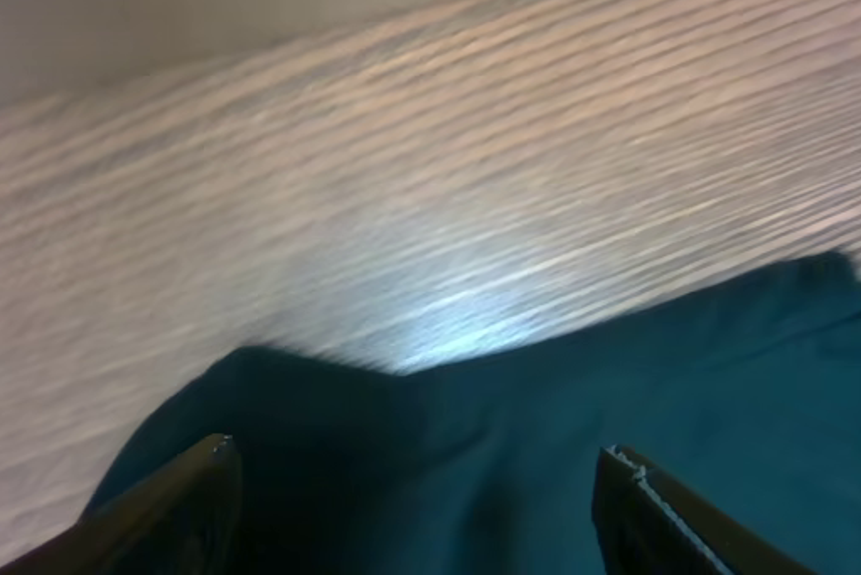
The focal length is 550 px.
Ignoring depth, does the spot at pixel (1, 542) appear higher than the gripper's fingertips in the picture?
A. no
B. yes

A. no

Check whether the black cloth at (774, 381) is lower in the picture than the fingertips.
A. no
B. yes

A. no

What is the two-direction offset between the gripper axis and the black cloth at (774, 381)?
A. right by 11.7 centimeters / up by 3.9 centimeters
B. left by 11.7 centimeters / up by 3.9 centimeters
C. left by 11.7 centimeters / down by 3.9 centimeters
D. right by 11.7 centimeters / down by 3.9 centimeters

D. right by 11.7 centimeters / down by 3.9 centimeters

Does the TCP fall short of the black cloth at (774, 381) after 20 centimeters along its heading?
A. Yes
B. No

B. No

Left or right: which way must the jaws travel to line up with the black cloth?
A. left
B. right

B. right

